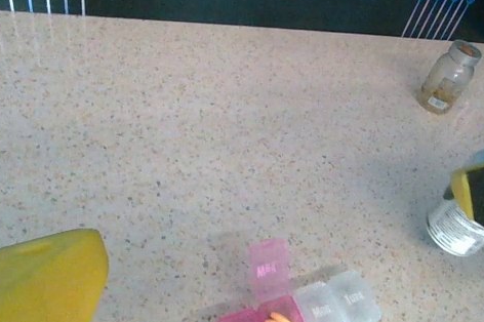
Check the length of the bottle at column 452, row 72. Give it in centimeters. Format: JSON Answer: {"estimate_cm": 10.2}
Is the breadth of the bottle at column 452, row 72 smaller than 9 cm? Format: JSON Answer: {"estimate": true}
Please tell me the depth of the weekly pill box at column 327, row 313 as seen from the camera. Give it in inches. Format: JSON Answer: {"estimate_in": 10.8}
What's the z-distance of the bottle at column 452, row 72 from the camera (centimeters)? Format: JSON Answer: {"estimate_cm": 51.5}
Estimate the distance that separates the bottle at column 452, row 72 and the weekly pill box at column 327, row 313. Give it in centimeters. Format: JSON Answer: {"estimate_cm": 35.4}
